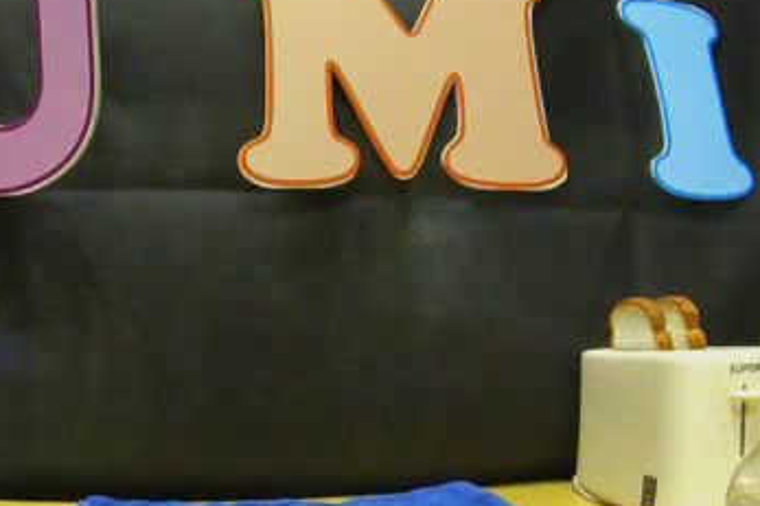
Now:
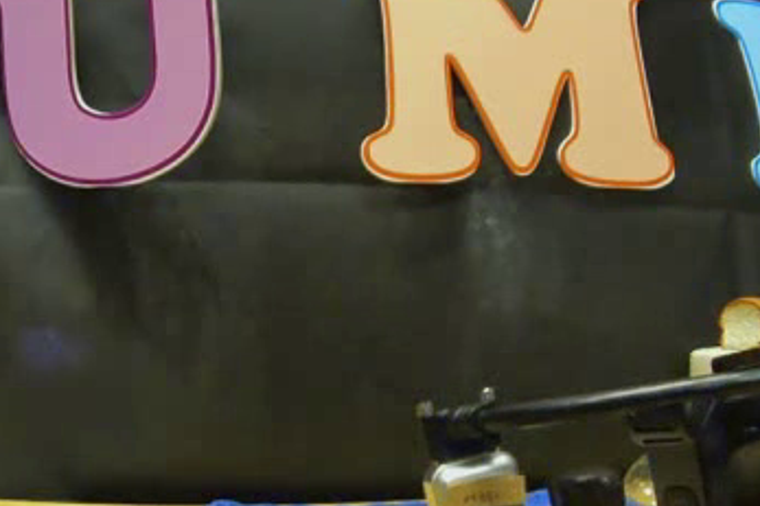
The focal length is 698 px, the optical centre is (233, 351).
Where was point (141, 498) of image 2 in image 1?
[34, 494]
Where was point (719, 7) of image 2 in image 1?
[625, 8]
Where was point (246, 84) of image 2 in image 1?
[133, 95]
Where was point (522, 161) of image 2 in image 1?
[403, 165]
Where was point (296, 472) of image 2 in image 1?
[183, 469]
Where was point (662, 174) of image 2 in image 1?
[552, 175]
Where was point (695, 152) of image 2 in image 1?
[589, 153]
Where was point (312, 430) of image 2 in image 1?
[197, 429]
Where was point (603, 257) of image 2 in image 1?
[490, 259]
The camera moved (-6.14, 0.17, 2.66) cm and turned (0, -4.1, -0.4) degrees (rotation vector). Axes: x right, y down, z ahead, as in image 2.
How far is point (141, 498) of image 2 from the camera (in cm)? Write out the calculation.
Match in image 1: (34, 494)
Lens distortion: too large to triangulate
Depth ≈ 65.8 cm
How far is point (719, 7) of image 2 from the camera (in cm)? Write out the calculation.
Match in image 1: (625, 8)
Lens distortion: too large to triangulate
Depth ≈ 59.7 cm
